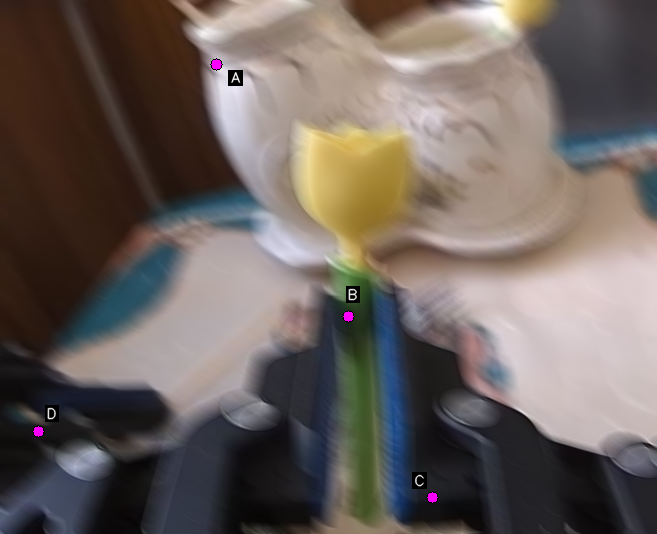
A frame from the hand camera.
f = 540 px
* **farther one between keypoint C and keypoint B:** keypoint B
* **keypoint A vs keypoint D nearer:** keypoint D
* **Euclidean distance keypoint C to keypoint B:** 5.4 centimeters
